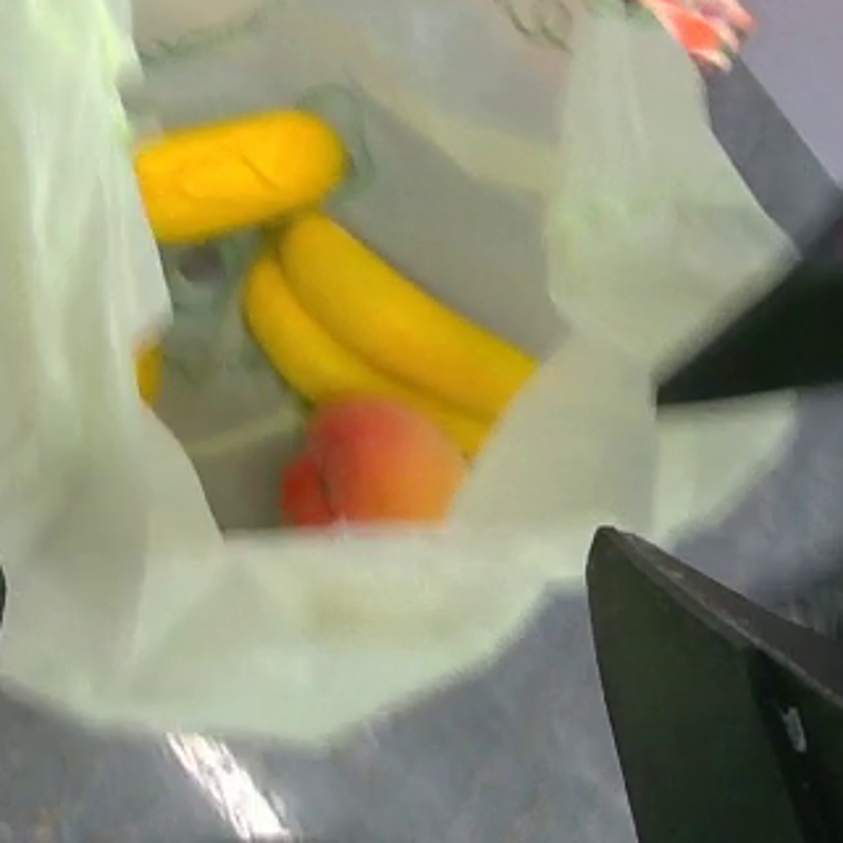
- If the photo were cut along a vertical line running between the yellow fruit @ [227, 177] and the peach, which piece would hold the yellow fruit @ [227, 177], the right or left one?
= left
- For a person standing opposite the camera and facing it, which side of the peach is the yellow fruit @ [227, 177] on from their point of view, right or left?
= right
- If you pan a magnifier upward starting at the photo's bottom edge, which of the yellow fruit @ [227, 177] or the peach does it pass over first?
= the peach
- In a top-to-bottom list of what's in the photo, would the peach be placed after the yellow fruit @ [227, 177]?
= yes
